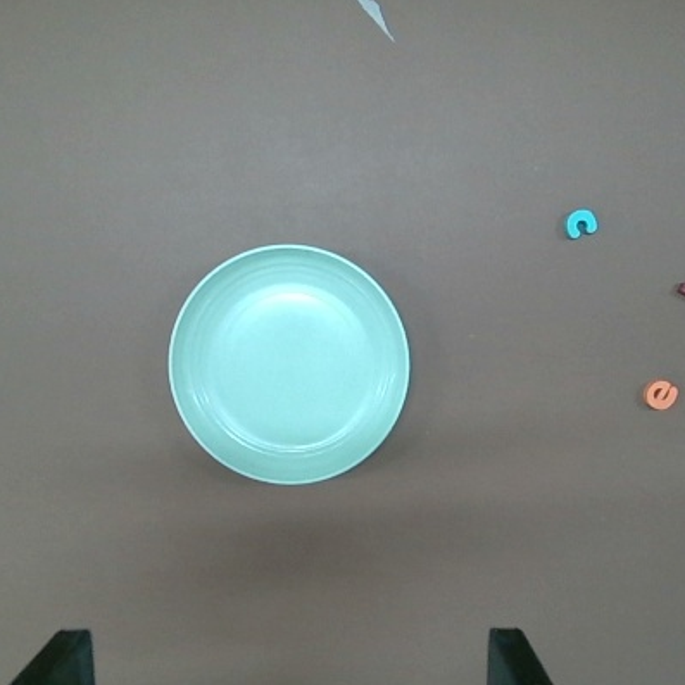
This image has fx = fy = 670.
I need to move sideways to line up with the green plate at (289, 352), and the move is 2.9 centimetres left.
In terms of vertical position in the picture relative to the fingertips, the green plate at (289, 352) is further up.
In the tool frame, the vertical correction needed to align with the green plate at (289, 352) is 5.9 centimetres up.
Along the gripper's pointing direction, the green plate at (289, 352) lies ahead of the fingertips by 40.9 centimetres.
